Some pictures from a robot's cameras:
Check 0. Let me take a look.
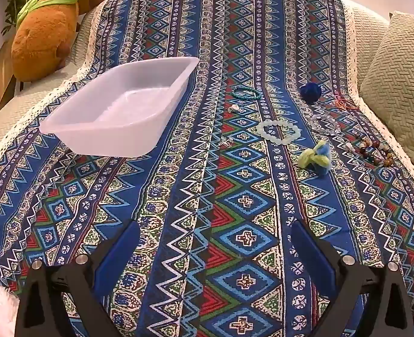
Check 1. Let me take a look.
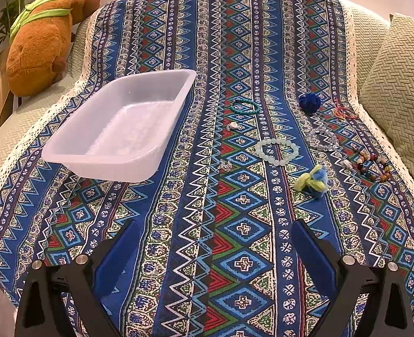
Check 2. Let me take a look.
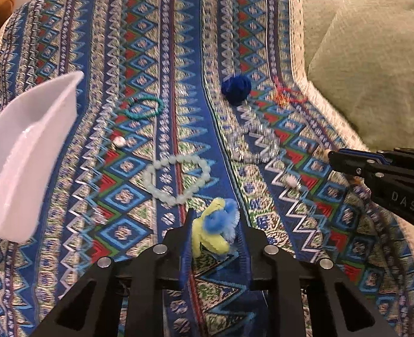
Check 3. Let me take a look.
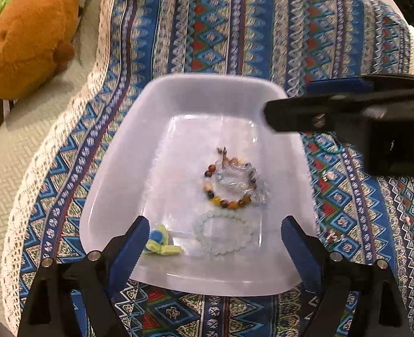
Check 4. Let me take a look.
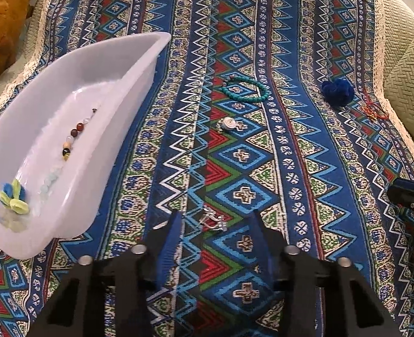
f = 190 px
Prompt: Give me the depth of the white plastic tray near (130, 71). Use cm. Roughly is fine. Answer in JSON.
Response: {"answer_cm": 12}

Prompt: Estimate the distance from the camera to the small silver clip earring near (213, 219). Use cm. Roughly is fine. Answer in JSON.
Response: {"answer_cm": 12}

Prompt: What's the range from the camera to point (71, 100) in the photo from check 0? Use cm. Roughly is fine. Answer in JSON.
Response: {"answer_cm": 24}

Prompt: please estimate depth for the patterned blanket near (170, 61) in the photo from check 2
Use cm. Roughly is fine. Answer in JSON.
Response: {"answer_cm": 28}

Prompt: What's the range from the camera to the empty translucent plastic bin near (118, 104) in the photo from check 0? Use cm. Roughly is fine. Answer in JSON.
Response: {"answer_cm": 35}

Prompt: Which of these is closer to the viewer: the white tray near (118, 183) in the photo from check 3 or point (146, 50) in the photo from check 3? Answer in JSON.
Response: {"answer": "white tray near (118, 183) in the photo from check 3"}

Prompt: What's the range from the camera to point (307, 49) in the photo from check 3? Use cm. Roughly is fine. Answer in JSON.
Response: {"answer_cm": 25}

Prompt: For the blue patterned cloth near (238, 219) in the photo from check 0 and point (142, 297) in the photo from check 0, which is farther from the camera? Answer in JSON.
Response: {"answer": "blue patterned cloth near (238, 219) in the photo from check 0"}

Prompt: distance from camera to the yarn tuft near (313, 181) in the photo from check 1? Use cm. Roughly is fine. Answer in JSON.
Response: {"answer_cm": 18}

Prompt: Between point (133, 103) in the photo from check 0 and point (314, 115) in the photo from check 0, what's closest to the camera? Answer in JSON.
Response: {"answer": "point (314, 115) in the photo from check 0"}

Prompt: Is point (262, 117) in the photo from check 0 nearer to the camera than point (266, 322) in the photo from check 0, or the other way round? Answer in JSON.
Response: {"answer": "point (266, 322) in the photo from check 0"}

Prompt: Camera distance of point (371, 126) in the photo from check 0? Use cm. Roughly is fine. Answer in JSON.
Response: {"answer_cm": 26}

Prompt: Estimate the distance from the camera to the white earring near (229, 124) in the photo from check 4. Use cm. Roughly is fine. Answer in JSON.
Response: {"answer_cm": 17}

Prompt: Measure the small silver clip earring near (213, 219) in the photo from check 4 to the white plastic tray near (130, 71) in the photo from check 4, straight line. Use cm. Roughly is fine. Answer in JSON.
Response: {"answer_cm": 13}

